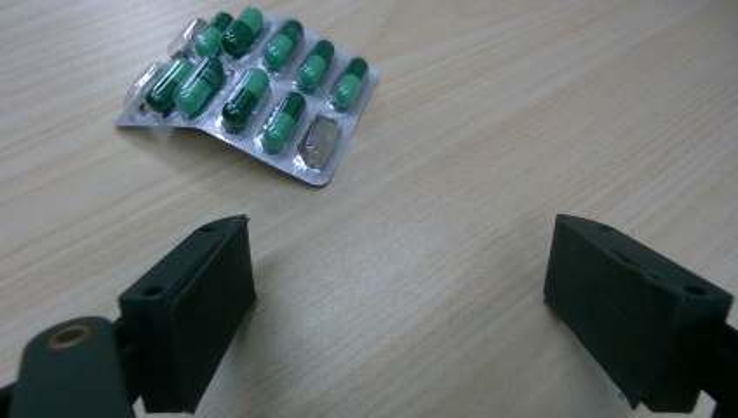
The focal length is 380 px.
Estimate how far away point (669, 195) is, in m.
0.122
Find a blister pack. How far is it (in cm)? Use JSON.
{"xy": [256, 82], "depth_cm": 11.7}
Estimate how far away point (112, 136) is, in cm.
13.0
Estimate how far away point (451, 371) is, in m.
0.095
